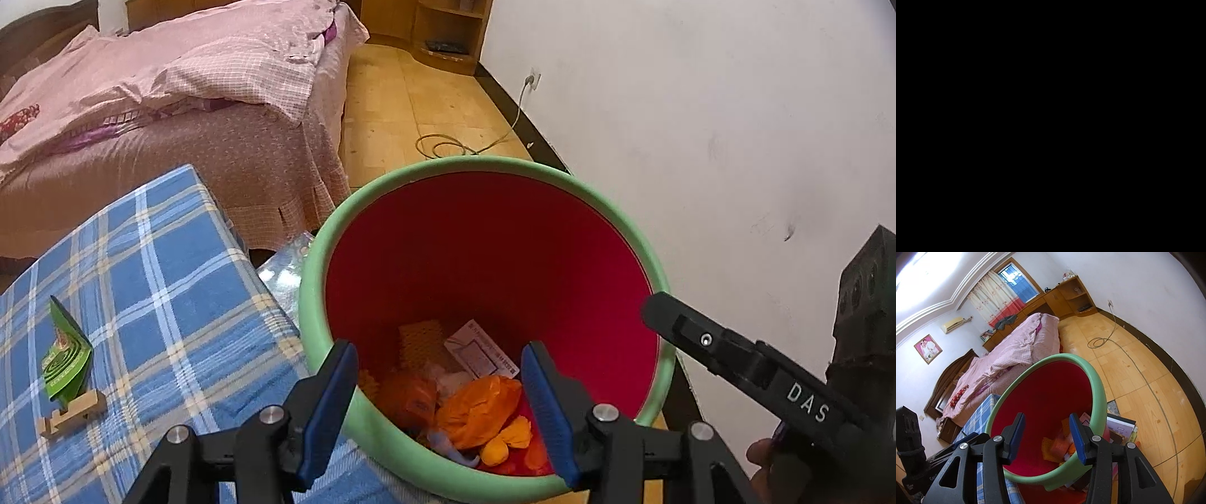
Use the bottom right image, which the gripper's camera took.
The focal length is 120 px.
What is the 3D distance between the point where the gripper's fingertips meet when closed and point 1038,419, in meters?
0.228

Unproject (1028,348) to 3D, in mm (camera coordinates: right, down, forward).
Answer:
(-130, -239, 755)

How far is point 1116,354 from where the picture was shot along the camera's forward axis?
36.82 inches

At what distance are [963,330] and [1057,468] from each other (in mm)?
3894

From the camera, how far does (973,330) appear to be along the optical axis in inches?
116.81

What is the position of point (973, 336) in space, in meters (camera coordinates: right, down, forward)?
(-2.299, -1.481, 2.908)

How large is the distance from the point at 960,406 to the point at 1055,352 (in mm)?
1356

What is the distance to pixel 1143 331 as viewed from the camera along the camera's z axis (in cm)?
67.9

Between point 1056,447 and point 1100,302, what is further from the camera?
point 1100,302

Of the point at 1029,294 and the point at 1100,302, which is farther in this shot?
the point at 1029,294

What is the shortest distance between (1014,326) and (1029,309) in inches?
23.19

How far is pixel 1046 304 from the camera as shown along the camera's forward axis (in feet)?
7.949

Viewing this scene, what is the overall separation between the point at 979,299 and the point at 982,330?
1.054 m

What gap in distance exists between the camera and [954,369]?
6.717ft

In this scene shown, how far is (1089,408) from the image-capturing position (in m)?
0.333

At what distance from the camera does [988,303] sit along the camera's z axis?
8.238ft

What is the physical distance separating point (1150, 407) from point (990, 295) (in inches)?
152.10

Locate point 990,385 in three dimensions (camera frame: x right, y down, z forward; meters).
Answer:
(-0.476, 0.007, 0.905)

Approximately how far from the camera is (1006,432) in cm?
8.7

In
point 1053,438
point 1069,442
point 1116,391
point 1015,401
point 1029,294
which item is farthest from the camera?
point 1029,294

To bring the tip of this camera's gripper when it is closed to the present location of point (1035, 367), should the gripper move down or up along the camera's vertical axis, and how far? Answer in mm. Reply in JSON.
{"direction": "up", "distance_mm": 77}

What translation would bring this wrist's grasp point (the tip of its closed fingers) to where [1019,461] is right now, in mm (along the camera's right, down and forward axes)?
(-64, 132, 91)

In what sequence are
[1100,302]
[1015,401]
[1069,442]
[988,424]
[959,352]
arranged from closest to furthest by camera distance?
[988,424] < [1015,401] < [1069,442] < [1100,302] < [959,352]

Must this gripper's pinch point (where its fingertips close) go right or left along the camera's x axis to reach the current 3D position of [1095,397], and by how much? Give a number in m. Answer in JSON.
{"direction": "right", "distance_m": 0.054}

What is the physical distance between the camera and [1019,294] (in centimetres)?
253.9

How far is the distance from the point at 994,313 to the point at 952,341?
142.4 cm
